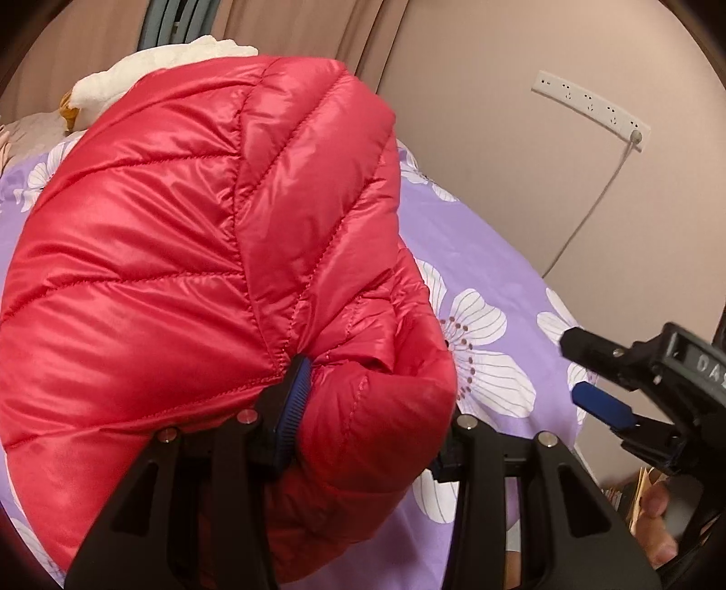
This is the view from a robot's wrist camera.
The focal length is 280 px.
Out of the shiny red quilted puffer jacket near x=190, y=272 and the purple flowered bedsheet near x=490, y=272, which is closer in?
shiny red quilted puffer jacket
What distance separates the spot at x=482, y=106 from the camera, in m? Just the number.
0.740
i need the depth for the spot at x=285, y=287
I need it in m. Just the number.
0.111
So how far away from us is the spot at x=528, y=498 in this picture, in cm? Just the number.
5.1
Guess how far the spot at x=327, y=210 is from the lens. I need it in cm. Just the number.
11.7
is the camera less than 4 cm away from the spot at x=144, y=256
no
